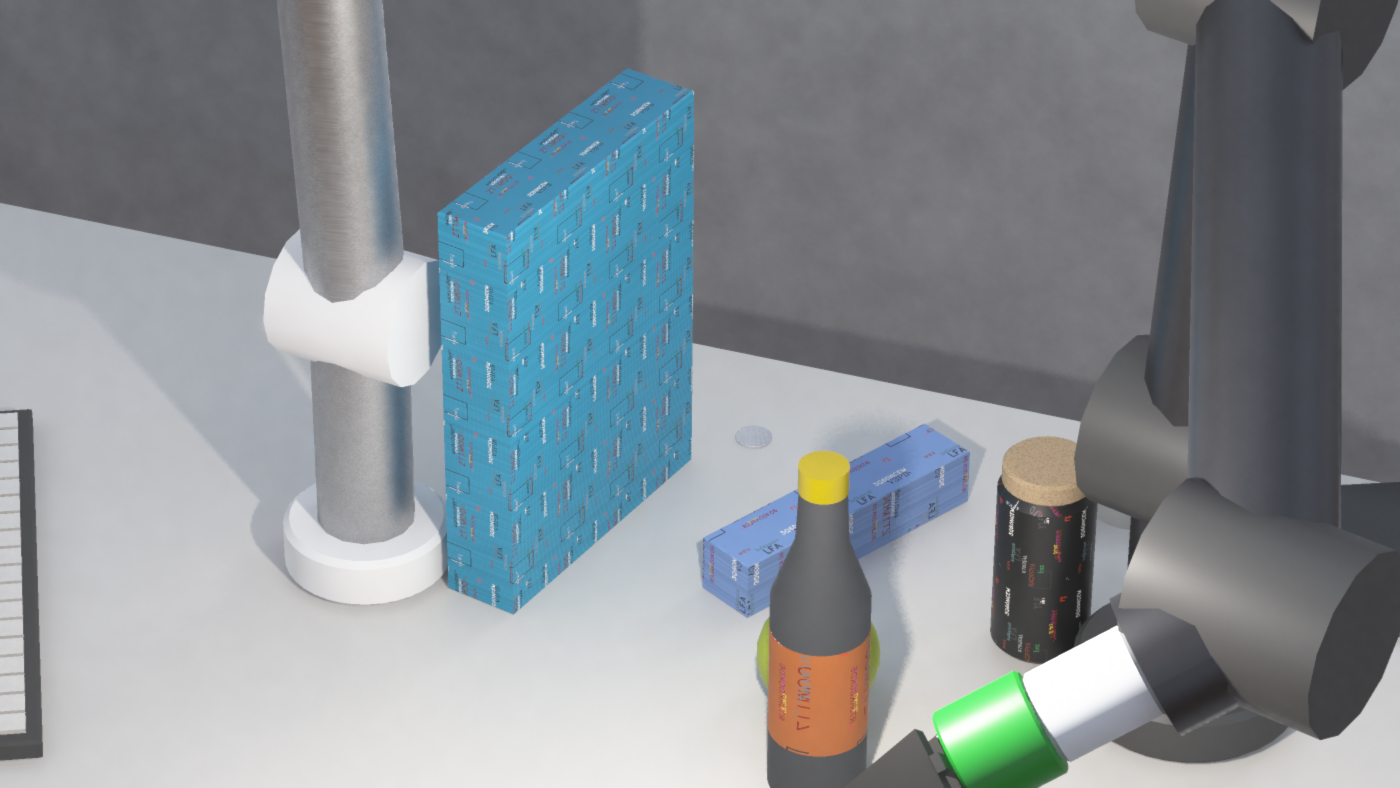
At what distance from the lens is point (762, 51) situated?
3667 mm

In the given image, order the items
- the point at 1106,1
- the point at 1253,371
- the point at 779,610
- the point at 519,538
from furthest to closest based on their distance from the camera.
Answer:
the point at 1106,1
the point at 519,538
the point at 779,610
the point at 1253,371

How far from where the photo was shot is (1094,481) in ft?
9.70

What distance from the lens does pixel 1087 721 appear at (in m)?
2.62

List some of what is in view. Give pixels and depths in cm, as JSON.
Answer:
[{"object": "bottle", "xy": [819, 640], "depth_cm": 290.5}, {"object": "box", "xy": [878, 515], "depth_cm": 317.7}]

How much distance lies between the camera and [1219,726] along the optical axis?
2996 millimetres

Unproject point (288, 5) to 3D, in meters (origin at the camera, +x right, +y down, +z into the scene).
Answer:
(-0.241, -0.227, 2.905)

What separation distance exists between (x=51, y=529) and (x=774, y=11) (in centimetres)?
74.3

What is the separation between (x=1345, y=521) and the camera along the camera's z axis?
10.523ft

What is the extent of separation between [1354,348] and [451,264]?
2.907ft

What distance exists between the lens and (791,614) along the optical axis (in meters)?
2.90

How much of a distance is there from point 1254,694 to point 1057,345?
1.14 meters

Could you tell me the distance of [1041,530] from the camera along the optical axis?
9.939 feet

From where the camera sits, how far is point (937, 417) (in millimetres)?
3316

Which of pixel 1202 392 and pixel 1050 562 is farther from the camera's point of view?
pixel 1050 562

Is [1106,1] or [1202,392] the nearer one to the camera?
[1202,392]

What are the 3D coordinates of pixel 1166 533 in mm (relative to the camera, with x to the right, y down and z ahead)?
(245, 73, 2611)

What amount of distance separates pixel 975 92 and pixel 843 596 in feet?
2.65
